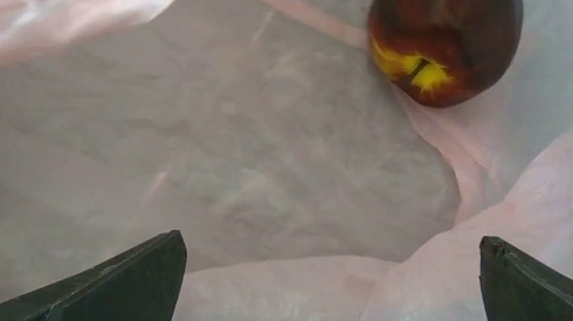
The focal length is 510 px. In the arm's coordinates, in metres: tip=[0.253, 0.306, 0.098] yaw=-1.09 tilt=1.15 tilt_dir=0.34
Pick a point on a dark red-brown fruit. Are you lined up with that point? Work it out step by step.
Dark red-brown fruit: at (444, 22)
Spot straight below the gripper: (279, 272)
Gap right in the image: about 0.058 m
Gap up in the image: about 0.103 m
Image right, in the arm's axes = (cos(yaw), sin(yaw)) = (cos(-1.09), sin(-1.09)) = (0.462, -0.887)
Image up, in the arm's axes = (-sin(yaw), cos(yaw)) = (0.887, 0.462)
Move = gap right * image right + gap up * image up = 0.058 * (0.462, -0.887) + 0.103 * (0.887, 0.462) = (0.118, -0.004) m
Target = tip + move = (0.253, 0.306) + (0.118, -0.004) = (0.371, 0.302) m
Distance to move = sqrt(0.118^2 + (-0.004)^2) = 0.118 m
Lined up (within 0.02 m)? 0.118 >= 0.02, so no
